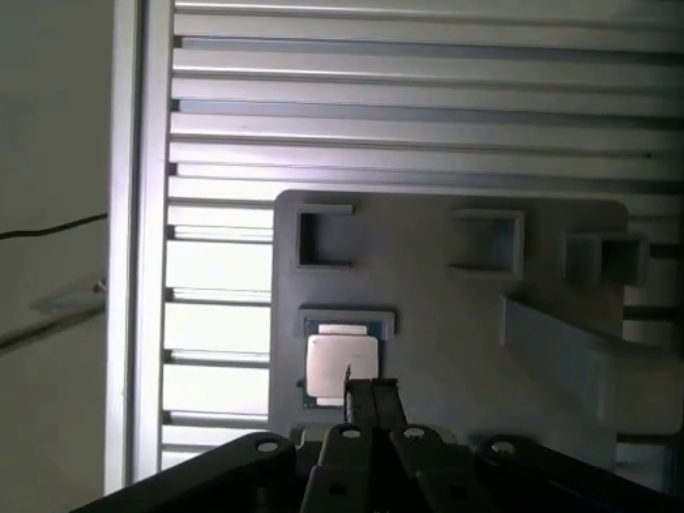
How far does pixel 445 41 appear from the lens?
316 mm

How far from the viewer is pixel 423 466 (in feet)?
0.33

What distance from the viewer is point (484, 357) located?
32.2 cm

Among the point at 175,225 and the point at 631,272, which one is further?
the point at 175,225

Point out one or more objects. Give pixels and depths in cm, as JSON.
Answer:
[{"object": "grey tray", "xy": [461, 316], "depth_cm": 32.0}]

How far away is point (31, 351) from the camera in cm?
117.3

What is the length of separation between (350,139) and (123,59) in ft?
0.49

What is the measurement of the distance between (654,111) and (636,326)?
0.442 feet

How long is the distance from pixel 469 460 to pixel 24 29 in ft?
4.58

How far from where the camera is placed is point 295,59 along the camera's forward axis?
0.32 m

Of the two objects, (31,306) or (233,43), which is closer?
(233,43)

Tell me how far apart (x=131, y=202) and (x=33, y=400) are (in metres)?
1.10

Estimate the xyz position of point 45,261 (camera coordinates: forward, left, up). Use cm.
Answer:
(116.3, 68.2, -1.2)

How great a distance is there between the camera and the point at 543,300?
319 millimetres

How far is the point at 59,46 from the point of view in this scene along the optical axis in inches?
44.90

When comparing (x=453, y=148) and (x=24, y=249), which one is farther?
(x=24, y=249)

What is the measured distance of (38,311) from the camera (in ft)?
3.83

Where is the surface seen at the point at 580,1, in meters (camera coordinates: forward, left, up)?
(0.314, -0.147, 0.157)
